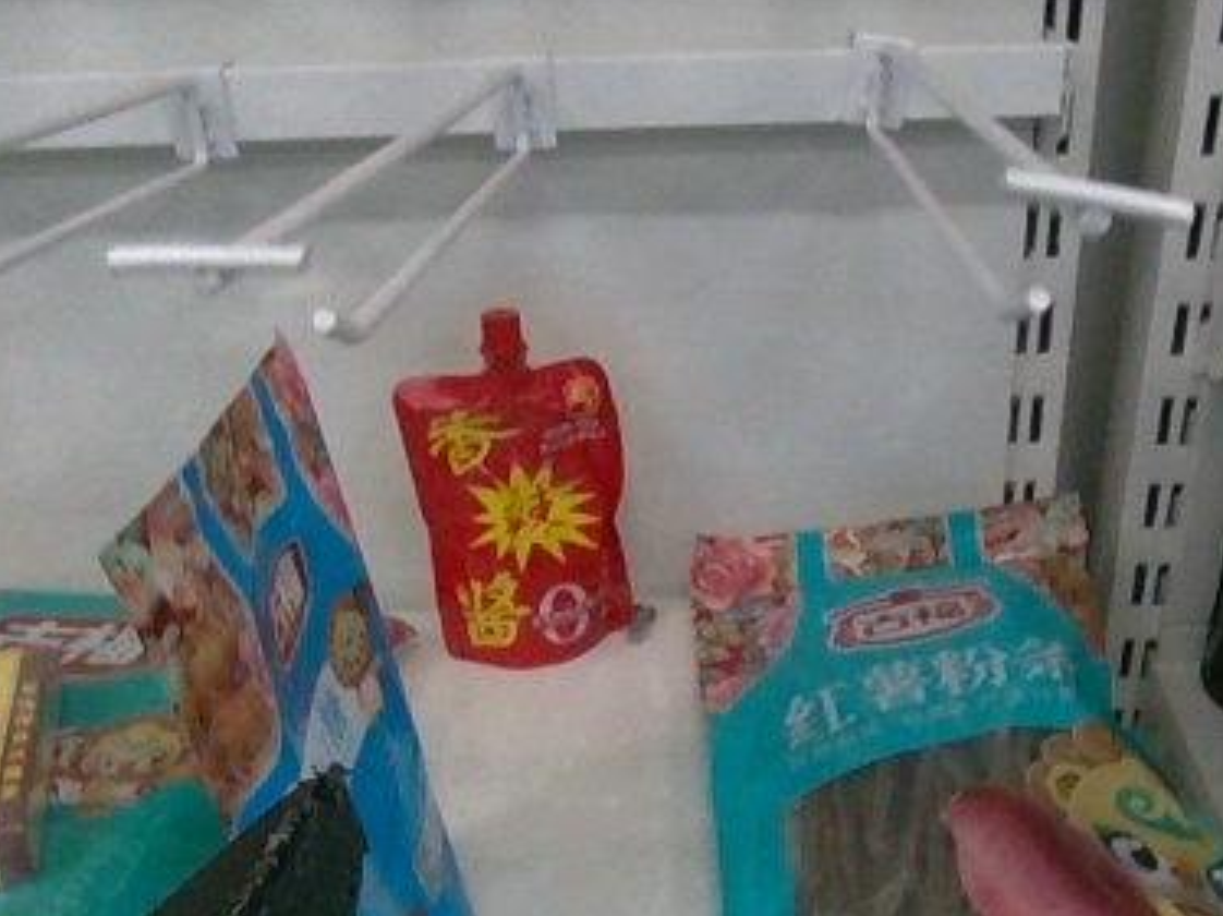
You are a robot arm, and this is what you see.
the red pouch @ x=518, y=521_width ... 9 centimeters.
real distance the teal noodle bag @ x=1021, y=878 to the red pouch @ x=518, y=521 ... 29 centimeters.
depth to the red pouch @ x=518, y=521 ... 61 centimeters.
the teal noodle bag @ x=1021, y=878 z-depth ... 44 centimeters.
